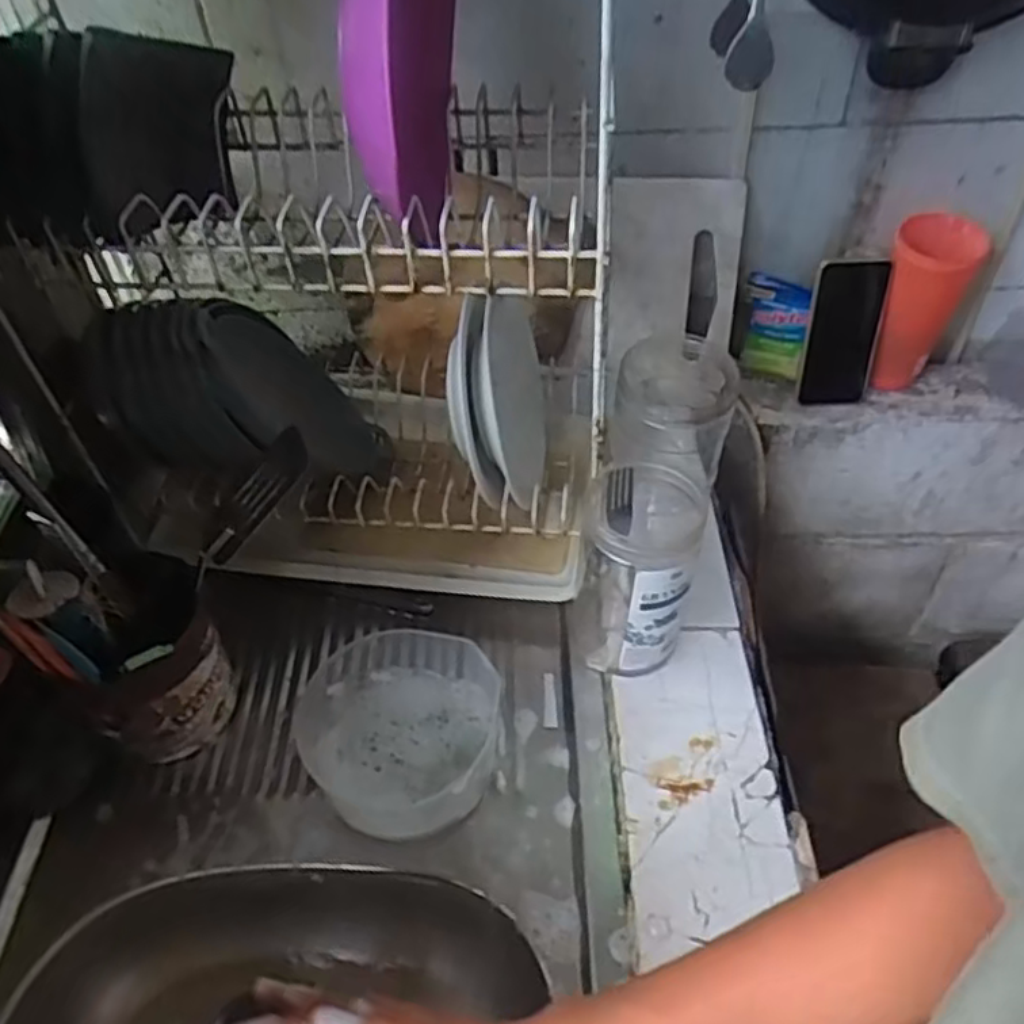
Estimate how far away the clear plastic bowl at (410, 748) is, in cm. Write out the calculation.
Endpoints: (291, 734), (503, 734)
Actual span ≈ 16.7 cm
Span in pixels = 503 - 291 = 212 px
Focal length ≈ 830 px
Depth = focal length · actual span / span in pixels = 830 · 16.7 / 212 = 65.4 cm
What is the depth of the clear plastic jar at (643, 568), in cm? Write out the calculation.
Endpoints: (657, 463), (610, 673)
Actual span ≈ 17.1 cm
Span in pixels = √((657 - 610)² + (673 - 463)²) = 215 px
Depth = focal length · actual span / span in pixels = 830 · 17.1 / 215 = 66.0 cm
